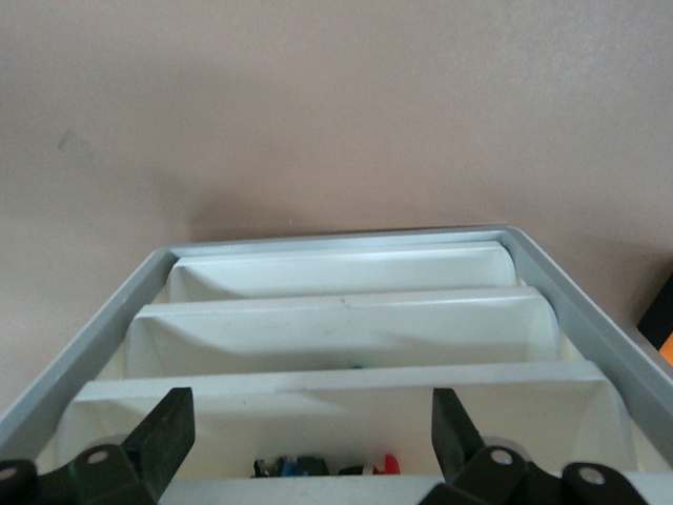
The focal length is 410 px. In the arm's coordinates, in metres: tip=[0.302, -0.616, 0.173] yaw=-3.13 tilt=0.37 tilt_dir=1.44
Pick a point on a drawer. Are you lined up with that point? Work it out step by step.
Drawer: at (347, 316)
Where the gripper would land: (314, 411)
Offset right in the picture ≈ 0.011 m
Offset up in the picture ≈ -0.014 m (measured in the arm's xy plane; from this camera angle, the point appears above the landing spot)
Picture right, in the arm's axes = (cos(yaw), sin(yaw)) = (cos(-3.13), sin(-3.13)) = (-1.000, -0.012)
Picture up, in the arm's axes = (-sin(yaw), cos(yaw)) = (0.012, -1.000)
Move = offset right × picture right + offset up × picture up = 0.011 × (-1.000, -0.012) + (-0.014) × (0.012, -1.000) = (-0.011, 0.014) m
Goal = tip + move = (0.302, -0.616) + (-0.011, 0.014) = (0.291, -0.602) m
Distance to move = √((-0.011)² + 0.014²) = 0.018 m
Lined up (within 0.02 m)? 0.018 < 0.02, so yes
